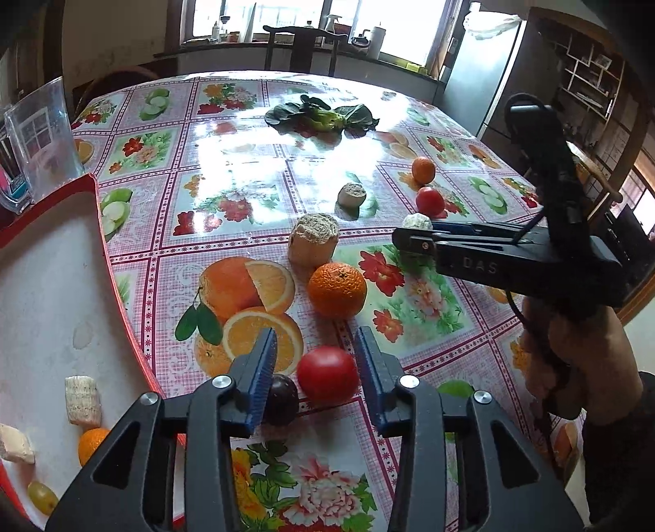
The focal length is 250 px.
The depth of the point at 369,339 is ten centimetres.
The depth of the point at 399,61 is one hundred twenty-two centimetres.
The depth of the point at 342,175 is twenty-seven centimetres.
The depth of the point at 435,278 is twenty centimetres.
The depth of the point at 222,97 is thirty-two centimetres.
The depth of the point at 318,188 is twenty-five centimetres.
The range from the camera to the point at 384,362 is nine centimetres.
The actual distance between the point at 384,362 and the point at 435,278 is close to fourteen centimetres.
